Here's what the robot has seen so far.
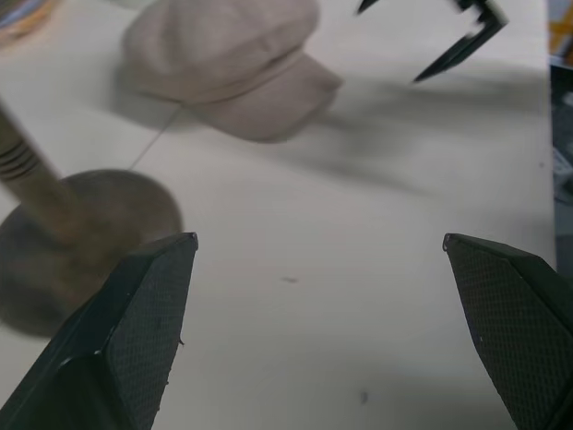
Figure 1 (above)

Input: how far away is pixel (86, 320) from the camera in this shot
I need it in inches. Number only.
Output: 2.4
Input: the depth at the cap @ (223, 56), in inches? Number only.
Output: 13.4
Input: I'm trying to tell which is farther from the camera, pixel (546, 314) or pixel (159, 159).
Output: pixel (159, 159)
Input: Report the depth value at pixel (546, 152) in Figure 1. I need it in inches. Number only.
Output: 13.8
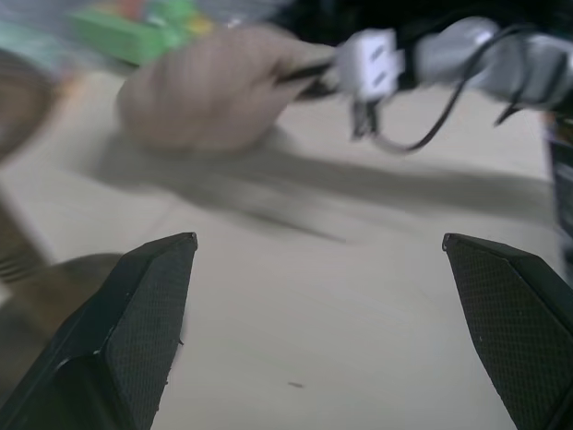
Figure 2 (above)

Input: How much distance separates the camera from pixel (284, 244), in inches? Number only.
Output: 13.8
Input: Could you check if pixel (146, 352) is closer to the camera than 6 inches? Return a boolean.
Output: True
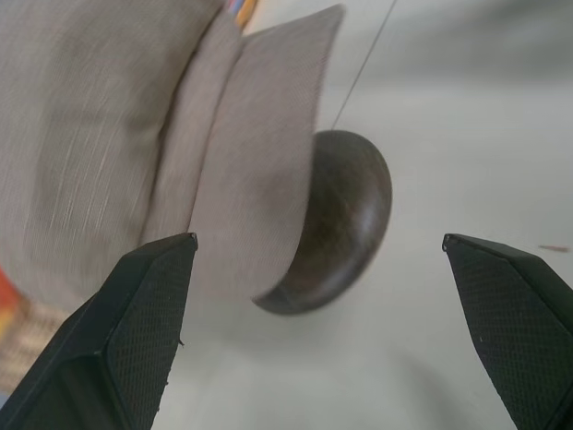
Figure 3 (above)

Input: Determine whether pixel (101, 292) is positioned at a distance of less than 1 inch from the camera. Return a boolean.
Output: False
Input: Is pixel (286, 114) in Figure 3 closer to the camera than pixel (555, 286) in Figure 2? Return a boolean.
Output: False
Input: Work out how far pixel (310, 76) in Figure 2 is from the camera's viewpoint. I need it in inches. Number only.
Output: 13.8
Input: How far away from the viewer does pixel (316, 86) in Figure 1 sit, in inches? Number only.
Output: 16.1
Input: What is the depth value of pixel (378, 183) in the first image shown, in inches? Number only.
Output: 12.9
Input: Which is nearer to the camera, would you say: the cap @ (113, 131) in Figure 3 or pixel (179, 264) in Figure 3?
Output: pixel (179, 264) in Figure 3
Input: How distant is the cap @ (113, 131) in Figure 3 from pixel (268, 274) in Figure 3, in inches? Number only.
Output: 4.1
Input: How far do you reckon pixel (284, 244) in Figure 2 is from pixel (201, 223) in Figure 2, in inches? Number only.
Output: 3.5
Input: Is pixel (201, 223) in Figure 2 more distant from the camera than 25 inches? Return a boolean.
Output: False
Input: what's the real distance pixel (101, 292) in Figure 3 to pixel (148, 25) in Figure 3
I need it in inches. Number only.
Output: 6.4
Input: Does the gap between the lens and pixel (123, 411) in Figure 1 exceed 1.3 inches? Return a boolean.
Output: True
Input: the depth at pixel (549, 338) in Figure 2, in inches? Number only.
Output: 2.4
